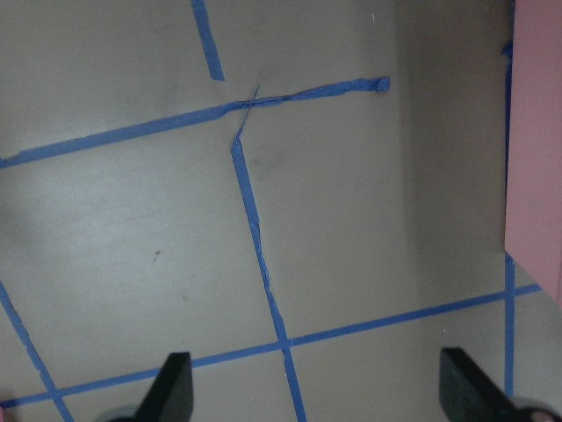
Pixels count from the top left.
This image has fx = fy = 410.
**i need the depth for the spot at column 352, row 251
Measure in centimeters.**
about 38.3 centimeters

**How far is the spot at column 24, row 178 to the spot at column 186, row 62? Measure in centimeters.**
about 16.8 centimeters

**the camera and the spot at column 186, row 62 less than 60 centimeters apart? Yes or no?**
yes

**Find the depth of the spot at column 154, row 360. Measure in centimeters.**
about 40.9 centimeters

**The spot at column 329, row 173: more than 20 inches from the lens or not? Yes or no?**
no

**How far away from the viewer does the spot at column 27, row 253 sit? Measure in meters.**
about 0.361 meters

